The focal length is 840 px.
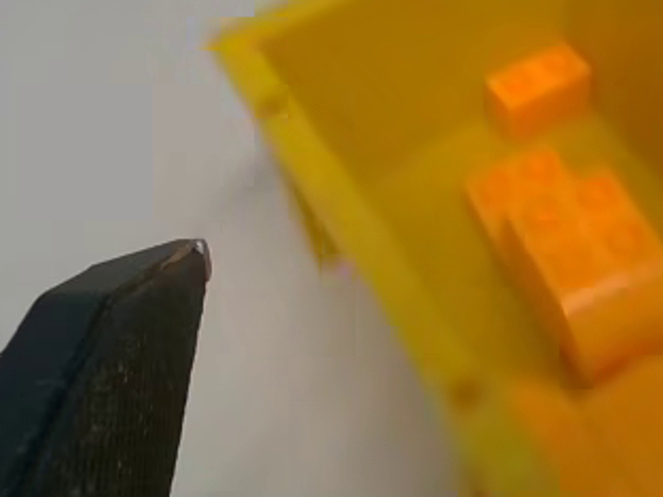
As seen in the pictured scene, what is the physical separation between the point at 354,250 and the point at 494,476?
55 mm

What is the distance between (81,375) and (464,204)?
194 millimetres

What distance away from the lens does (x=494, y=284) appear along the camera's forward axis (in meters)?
0.239

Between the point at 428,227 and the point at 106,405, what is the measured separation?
184 millimetres

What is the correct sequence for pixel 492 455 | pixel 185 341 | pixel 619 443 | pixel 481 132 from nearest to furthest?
pixel 185 341 → pixel 492 455 → pixel 619 443 → pixel 481 132

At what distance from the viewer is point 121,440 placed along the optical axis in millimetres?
78

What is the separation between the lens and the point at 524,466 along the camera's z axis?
0.145 meters

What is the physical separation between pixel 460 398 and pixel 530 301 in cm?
7.6

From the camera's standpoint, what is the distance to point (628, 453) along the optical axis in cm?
18.0

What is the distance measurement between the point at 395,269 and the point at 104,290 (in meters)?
0.095

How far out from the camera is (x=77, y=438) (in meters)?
0.070

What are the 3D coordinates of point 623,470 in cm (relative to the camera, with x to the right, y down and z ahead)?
(6.3, 4.8, 17.8)

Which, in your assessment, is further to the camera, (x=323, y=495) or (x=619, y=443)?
(x=323, y=495)

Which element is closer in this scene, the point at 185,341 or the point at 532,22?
the point at 185,341

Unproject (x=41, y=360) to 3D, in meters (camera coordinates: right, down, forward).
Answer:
(-0.024, 0.009, 0.073)

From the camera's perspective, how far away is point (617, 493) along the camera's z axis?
175 millimetres

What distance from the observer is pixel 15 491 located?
0.062 m

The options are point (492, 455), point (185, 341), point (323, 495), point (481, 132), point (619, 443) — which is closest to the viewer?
point (185, 341)

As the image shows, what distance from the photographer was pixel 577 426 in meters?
0.186

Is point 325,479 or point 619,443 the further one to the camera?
point 325,479

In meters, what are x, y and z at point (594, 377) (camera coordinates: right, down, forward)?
(0.063, 0.031, 0.199)

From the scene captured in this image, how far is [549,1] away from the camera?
0.243 m

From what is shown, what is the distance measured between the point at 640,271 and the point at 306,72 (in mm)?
102
